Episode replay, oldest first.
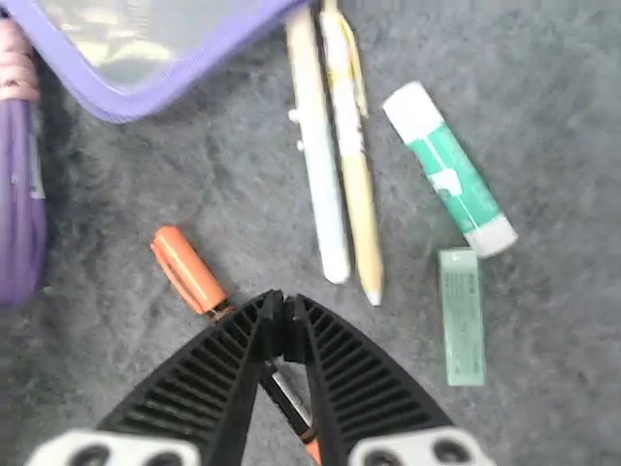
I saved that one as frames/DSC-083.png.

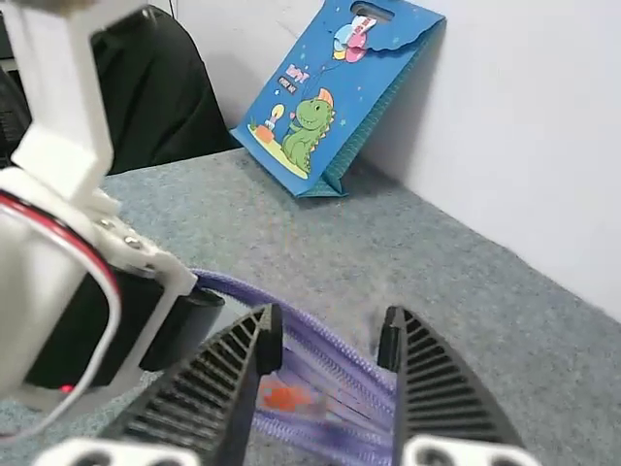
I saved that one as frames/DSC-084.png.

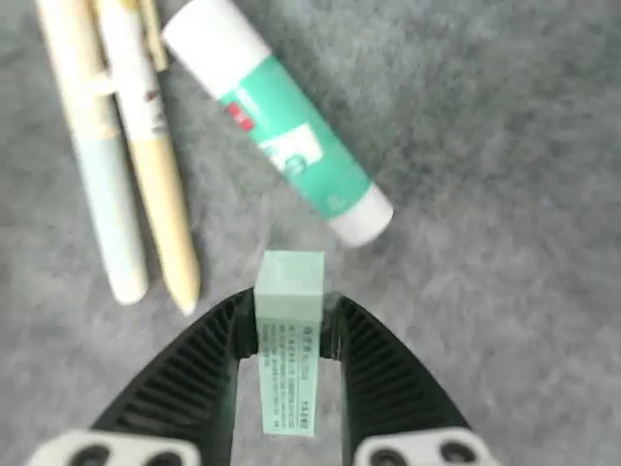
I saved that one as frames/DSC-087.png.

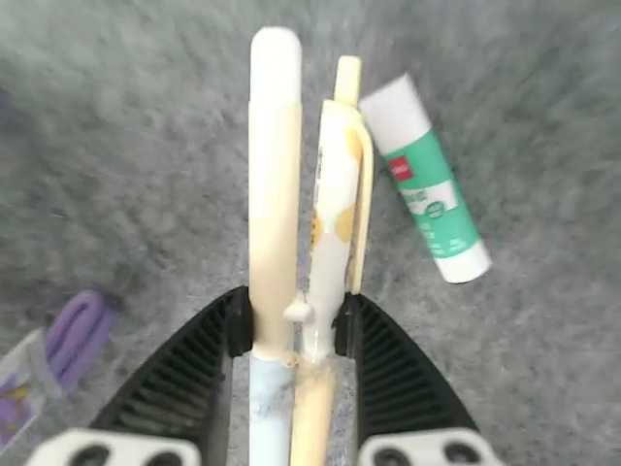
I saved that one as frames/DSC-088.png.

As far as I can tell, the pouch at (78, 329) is 17.6 cm from the camera.
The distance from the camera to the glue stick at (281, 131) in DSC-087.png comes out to 12.4 cm.
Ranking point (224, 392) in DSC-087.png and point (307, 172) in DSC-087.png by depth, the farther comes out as point (307, 172) in DSC-087.png.
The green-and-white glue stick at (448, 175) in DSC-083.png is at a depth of 19.2 cm.
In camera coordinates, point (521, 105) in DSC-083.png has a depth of 20.8 cm.
